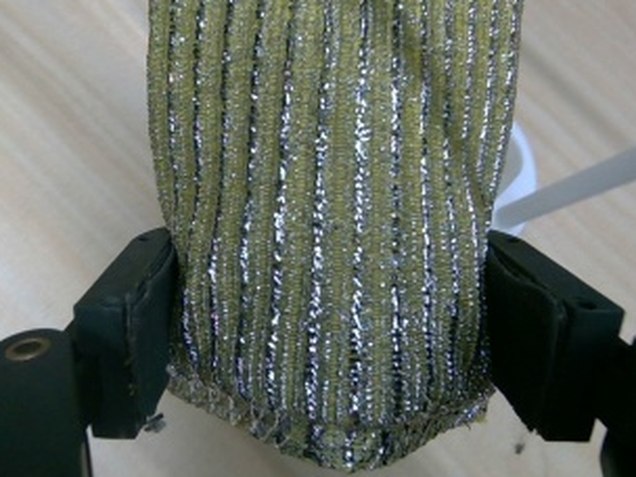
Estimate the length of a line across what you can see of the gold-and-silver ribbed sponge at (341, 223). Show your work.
Real span ≈ 5.8 cm
Endpoints: (168, 223), (488, 223)
Span in the image = 488 - 168 = 320 px
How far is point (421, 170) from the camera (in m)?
0.072
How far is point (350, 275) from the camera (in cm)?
7.2
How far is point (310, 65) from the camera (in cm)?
7.1
